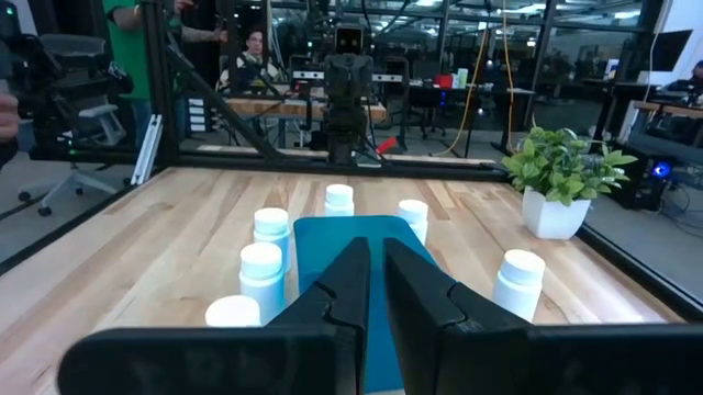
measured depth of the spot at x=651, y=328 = 3.6 cm
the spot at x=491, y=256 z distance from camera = 47.6 cm
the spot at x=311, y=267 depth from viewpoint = 30.0 cm
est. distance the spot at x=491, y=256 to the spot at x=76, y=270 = 49.8 cm
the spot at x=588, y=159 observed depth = 48.0 cm
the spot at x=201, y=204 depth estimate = 57.7 cm
